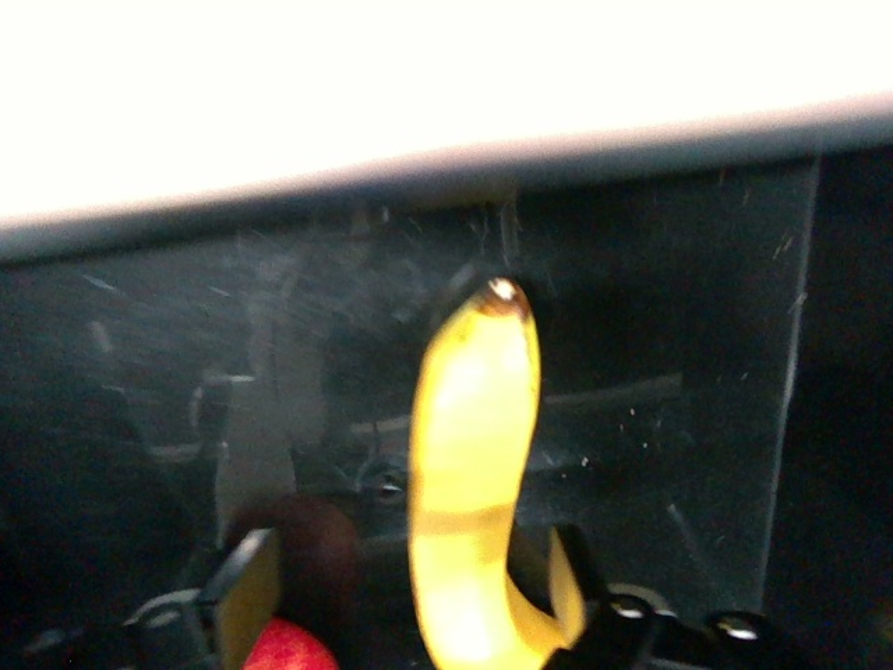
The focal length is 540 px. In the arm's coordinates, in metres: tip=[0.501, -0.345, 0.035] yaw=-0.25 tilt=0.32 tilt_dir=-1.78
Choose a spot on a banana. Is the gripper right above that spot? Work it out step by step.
Banana: pixel (476, 405)
Where the gripper would land: (418, 523)
Offset right in the image ≈ 0.018 m
Offset up in the image ≈ 0.042 m
Image right, in the arm's axes = (cos(yaw), sin(yaw)) = (cos(-0.25), sin(-0.25)) = (0.969, -0.247)
Image up, in the arm's axes = (-sin(yaw), cos(yaw)) = (0.247, 0.969)
Move = offset right * image right + offset up * image up = 0.018 * (0.969, -0.247) + 0.042 * (0.247, 0.969) = (0.028, 0.036) m
Goal = tip + move = (0.501, -0.345) + (0.028, 0.036) = (0.529, -0.309) m
Length of the move = sqrt(0.028^2 + 0.036^2) = 0.046 m
Lined up (within 0.02 m)? 0.046 >= 0.02, so no
